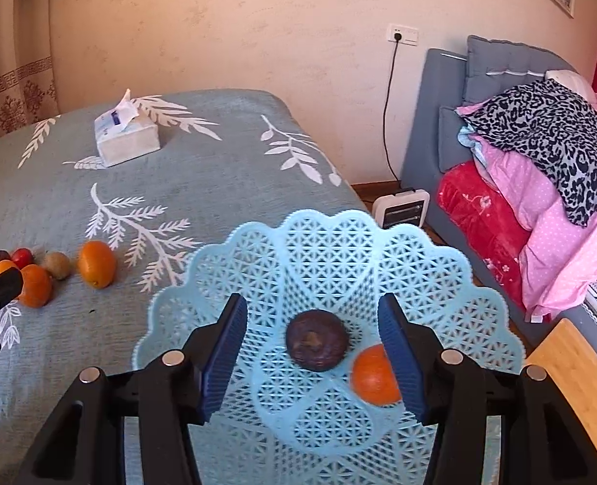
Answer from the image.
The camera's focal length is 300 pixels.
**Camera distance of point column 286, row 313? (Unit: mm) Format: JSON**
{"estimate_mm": 218}

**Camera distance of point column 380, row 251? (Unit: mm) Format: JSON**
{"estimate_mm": 219}

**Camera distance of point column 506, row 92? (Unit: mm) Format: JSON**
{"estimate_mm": 1068}

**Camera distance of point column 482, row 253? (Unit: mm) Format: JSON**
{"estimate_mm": 1120}

